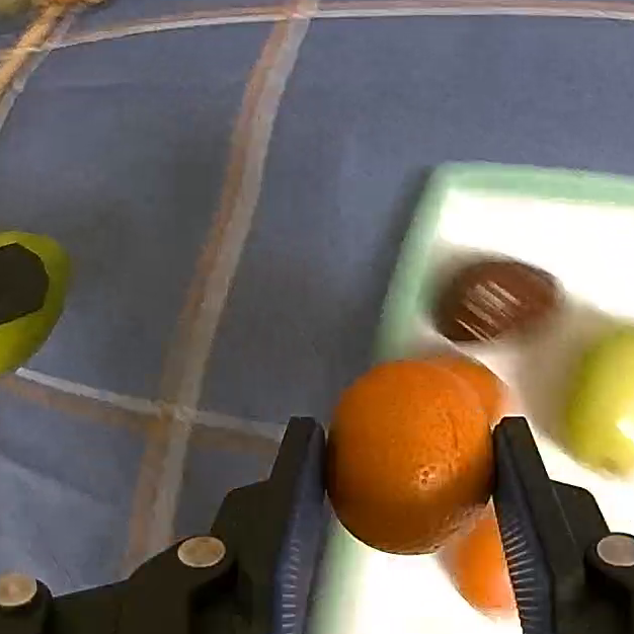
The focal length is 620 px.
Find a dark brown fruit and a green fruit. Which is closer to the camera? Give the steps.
Dark brown fruit: at (496, 302), depth: about 19.0 cm
Green fruit: at (12, 334), depth: about 11.8 cm
Depths: 11.8 < 19.0
Closer: green fruit
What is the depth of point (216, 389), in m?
0.219
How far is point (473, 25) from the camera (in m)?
0.293
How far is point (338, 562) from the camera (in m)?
0.174
